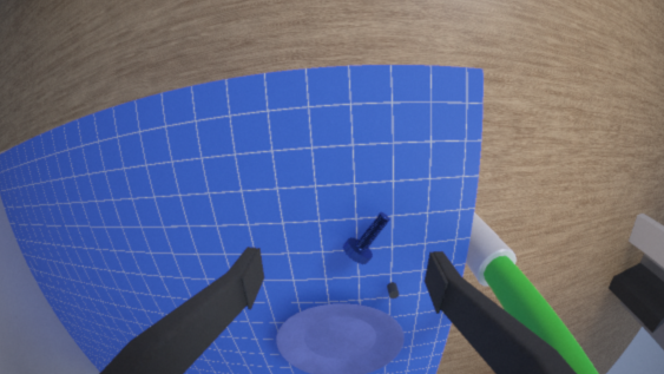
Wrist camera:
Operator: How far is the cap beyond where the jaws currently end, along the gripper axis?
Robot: Along where the gripper points, the separation between its tips and the cap is 27.4 centimetres.
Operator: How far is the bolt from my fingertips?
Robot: Measured from the fingertips, the bolt is 29.6 centimetres away.
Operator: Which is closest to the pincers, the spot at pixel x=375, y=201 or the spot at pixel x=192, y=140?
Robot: Of the spot at pixel x=375, y=201 and the spot at pixel x=192, y=140, the manipulator's fingertips sit nearer to the spot at pixel x=375, y=201.
